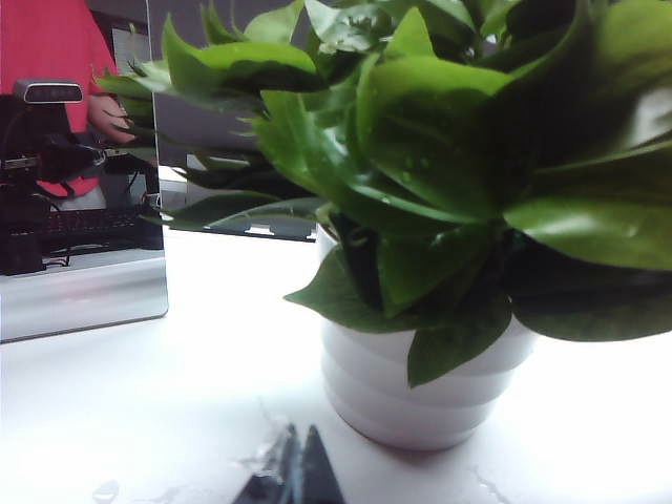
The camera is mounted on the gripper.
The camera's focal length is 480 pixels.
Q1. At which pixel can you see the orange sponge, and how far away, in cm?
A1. Orange sponge not found.

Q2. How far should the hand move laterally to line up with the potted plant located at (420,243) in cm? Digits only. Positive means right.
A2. 4

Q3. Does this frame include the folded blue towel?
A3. No.

